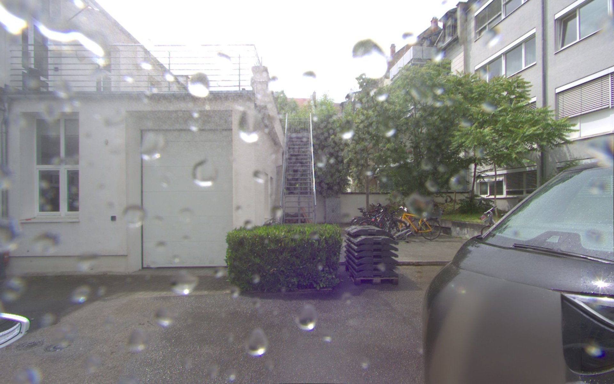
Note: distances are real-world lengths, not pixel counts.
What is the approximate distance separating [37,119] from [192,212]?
13.9 feet

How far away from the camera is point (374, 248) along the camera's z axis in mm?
5656

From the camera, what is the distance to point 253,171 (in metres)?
7.28

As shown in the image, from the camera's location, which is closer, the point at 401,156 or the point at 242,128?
the point at 242,128

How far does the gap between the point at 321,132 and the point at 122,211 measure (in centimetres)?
1307

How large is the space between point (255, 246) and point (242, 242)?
253 millimetres

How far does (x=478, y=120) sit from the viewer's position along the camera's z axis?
12.3 metres

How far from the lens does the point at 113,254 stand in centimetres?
720

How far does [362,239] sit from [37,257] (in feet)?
24.3

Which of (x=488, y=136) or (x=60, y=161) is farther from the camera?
(x=488, y=136)

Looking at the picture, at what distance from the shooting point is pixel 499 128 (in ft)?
38.0

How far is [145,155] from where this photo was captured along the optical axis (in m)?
7.95

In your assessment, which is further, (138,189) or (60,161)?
(60,161)

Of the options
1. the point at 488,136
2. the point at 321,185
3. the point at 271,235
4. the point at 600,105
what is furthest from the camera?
the point at 321,185

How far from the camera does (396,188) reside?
16.0 meters

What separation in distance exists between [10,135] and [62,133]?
96 centimetres

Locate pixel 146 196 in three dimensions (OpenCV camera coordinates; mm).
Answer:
(-4084, -25, 7962)

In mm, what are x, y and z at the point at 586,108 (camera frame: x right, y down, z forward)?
(10915, -3377, 12281)

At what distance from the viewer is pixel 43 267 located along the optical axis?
722 centimetres

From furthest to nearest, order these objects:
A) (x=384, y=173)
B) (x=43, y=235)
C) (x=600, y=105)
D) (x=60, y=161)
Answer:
1. (x=384, y=173)
2. (x=600, y=105)
3. (x=60, y=161)
4. (x=43, y=235)

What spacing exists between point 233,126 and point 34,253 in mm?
5352

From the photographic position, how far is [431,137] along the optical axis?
13.3 m

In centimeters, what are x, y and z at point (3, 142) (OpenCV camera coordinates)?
(-696, -122, 719)
